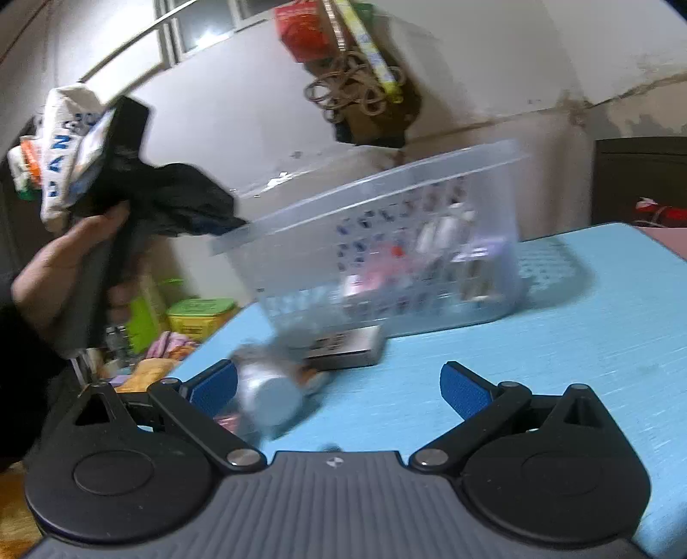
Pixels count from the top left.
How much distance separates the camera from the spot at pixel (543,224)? 1028 mm.
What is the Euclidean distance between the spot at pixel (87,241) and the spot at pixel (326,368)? 202 mm.
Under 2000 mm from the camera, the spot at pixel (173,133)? Yes.
